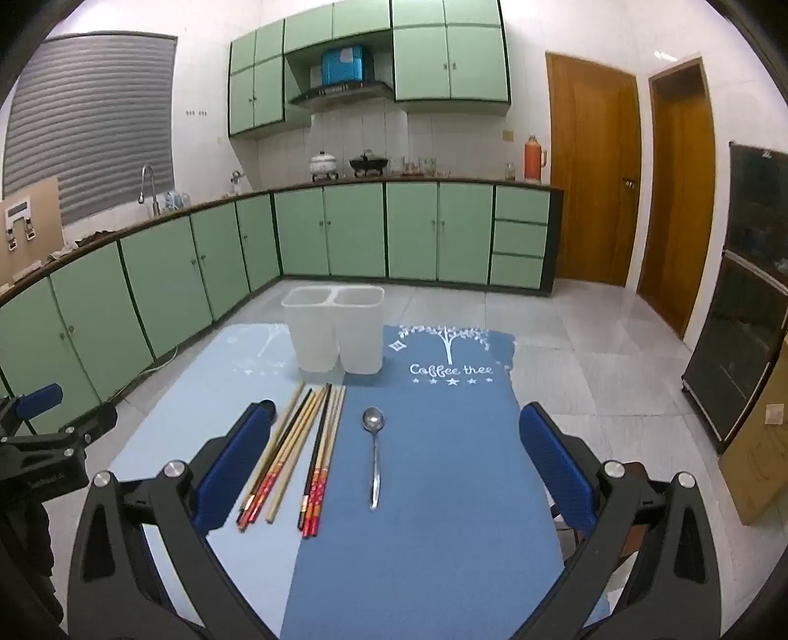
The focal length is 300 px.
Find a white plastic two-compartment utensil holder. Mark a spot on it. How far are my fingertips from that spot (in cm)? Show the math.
Where the fingertips would meet: pixel (397, 405), depth ≈ 12.9 cm
White plastic two-compartment utensil holder: pixel (332, 321), depth ≈ 43.6 cm
Ahead = object depth - fingertip depth = 43.6 - 12.9 = 30.7 cm
Right of the fingertips ≈ -9.2 cm
Down from the fingertips ≈ -3.8 cm
Distance = √(ahead² + right² + down²) = √(30.7² + (-9.2)² + (-3.8)²) = 32.3 cm
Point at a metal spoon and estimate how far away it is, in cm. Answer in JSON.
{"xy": [373, 421], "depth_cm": 39.9}
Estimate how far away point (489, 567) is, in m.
0.209
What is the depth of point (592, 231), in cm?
210.4
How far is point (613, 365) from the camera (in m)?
1.251
